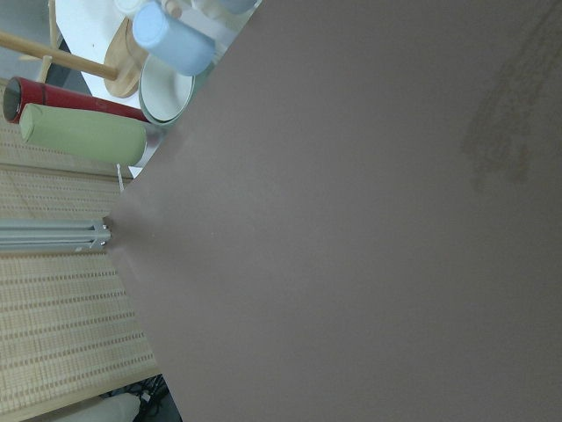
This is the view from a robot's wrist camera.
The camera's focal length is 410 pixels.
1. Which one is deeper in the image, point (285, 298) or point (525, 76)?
point (285, 298)
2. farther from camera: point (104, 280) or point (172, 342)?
point (104, 280)
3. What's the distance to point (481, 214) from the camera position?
317mm
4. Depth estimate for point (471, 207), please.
321mm
